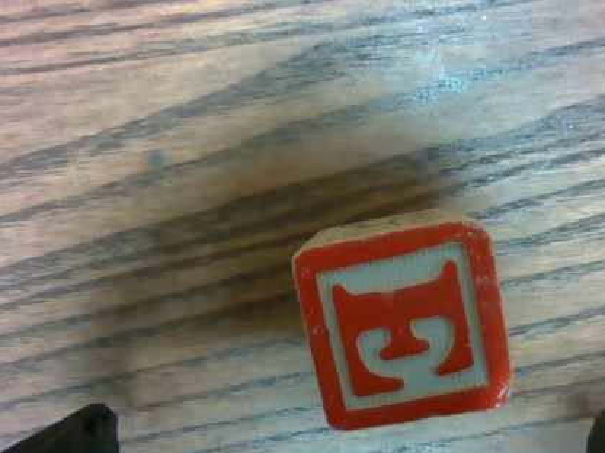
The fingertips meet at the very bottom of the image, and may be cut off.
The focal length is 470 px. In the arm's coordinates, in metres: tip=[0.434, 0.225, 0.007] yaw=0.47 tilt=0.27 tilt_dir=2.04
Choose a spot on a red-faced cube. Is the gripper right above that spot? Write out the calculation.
Red-faced cube: at (396, 280)
Spot straight below the gripper: (364, 405)
Gap right in the picture ≈ 0.004 m
Gap up in the picture ≈ 0.035 m
Picture right, in the arm's axes = (cos(yaw), sin(yaw)) = (cos(0.47), sin(0.47)) = (0.892, 0.453)
Picture up, in the arm's axes = (-sin(yaw), cos(yaw)) = (-0.453, 0.892)
Move = gap right × picture right + gap up × picture up = 0.004 × (0.892, 0.453) + 0.035 × (-0.453, 0.892) = (-0.012, 0.033) m
Target = tip + move = (0.434, 0.225) + (-0.012, 0.033) = (0.422, 0.258) m
Distance to move = √((-0.012)² + 0.033²) = 0.035 m
Lined up (within 0.02 m)? 0.035 ≥ 0.02, so no
